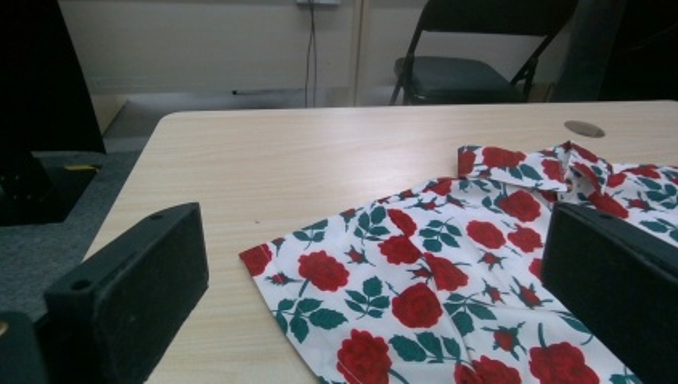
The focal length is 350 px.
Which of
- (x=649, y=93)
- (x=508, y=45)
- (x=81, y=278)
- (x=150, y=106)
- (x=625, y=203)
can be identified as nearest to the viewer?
(x=81, y=278)

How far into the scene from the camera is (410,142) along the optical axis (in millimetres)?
415

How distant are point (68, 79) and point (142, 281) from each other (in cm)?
126.5

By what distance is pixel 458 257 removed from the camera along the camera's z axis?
0.885 ft

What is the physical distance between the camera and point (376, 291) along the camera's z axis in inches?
9.57

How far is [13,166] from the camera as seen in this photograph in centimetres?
111.5

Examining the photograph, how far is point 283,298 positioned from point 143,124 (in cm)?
177.1

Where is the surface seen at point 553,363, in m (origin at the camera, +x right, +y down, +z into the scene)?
(0.125, 0.100, 0.201)

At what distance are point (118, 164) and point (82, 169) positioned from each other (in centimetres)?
12.1

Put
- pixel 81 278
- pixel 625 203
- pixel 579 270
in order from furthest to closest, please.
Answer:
pixel 625 203 > pixel 579 270 > pixel 81 278

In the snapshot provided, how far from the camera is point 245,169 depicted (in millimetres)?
355

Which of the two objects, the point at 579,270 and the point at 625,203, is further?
the point at 625,203

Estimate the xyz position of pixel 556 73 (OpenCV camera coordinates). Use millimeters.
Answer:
(927, -506, 1471)

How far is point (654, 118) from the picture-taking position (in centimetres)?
50.9

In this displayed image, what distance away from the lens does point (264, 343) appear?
209 millimetres

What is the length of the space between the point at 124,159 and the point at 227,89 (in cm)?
52.5

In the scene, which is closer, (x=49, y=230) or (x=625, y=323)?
(x=625, y=323)

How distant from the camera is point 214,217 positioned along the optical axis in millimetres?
295

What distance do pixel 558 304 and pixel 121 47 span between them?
1.533m

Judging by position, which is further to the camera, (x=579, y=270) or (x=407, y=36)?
(x=407, y=36)

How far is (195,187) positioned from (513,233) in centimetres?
28.6

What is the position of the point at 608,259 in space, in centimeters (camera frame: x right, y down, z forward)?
(5.7, 1.4, 7.3)

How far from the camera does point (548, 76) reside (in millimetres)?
1509
